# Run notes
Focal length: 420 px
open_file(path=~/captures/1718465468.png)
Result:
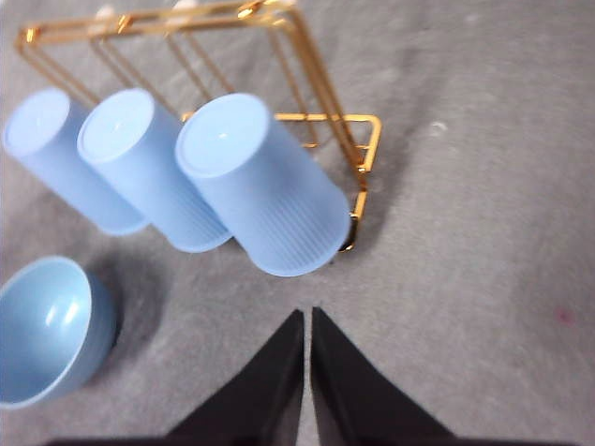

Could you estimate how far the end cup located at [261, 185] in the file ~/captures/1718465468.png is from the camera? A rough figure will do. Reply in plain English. The end cup located at [261, 185] in the file ~/captures/1718465468.png lies at roughly 22 cm from the camera.
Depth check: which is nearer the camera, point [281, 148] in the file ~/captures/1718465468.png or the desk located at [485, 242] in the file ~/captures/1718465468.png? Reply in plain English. Of point [281, 148] in the file ~/captures/1718465468.png and the desk located at [485, 242] in the file ~/captures/1718465468.png, the one in front from the camera's view is point [281, 148] in the file ~/captures/1718465468.png.
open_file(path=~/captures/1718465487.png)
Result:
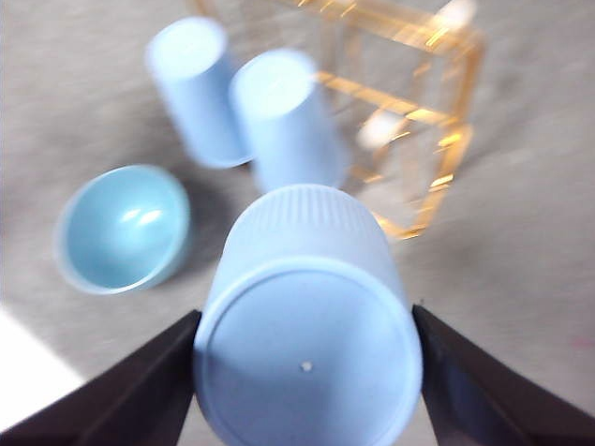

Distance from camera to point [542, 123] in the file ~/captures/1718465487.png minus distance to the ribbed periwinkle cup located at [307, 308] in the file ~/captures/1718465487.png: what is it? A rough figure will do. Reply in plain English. Along the viewing axis, point [542, 123] in the file ~/captures/1718465487.png lies beyond the ribbed periwinkle cup located at [307, 308] in the file ~/captures/1718465487.png by 30 cm.
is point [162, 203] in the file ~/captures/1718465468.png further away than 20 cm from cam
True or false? true
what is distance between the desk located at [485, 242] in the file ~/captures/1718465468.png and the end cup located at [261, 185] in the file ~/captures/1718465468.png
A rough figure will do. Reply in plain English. Going straight from the desk located at [485, 242] in the file ~/captures/1718465468.png to the end cup located at [261, 185] in the file ~/captures/1718465468.png covers 17 cm.
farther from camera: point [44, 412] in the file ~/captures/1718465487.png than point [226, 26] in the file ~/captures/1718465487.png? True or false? false
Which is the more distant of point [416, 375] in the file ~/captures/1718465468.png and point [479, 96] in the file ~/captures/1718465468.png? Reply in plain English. Of the two, point [416, 375] in the file ~/captures/1718465468.png and point [479, 96] in the file ~/captures/1718465468.png, the farther is point [479, 96] in the file ~/captures/1718465468.png.
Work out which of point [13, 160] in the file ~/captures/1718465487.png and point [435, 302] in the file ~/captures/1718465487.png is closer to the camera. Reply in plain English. Between point [13, 160] in the file ~/captures/1718465487.png and point [435, 302] in the file ~/captures/1718465487.png, the one closer to the camera is point [435, 302] in the file ~/captures/1718465487.png.
